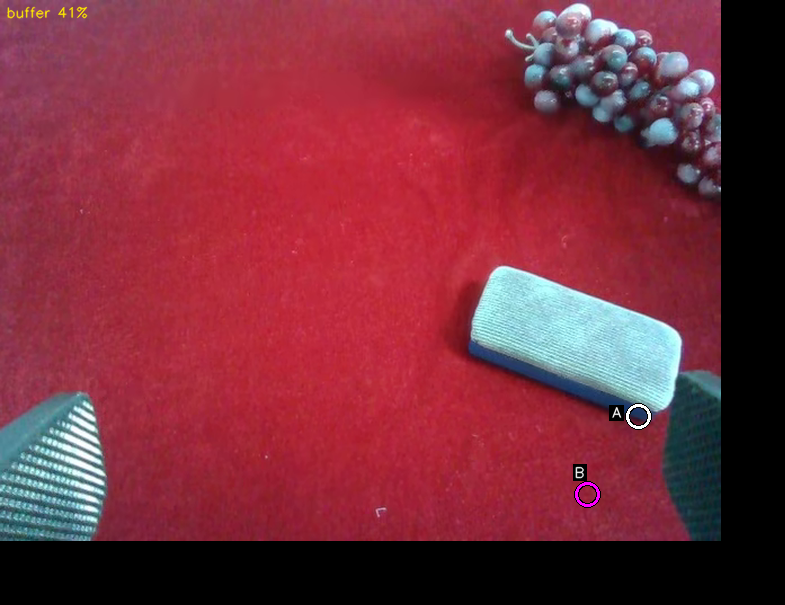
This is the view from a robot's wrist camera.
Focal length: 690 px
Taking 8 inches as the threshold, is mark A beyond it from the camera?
yep
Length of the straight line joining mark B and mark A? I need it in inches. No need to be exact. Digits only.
2
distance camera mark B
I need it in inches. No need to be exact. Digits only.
14
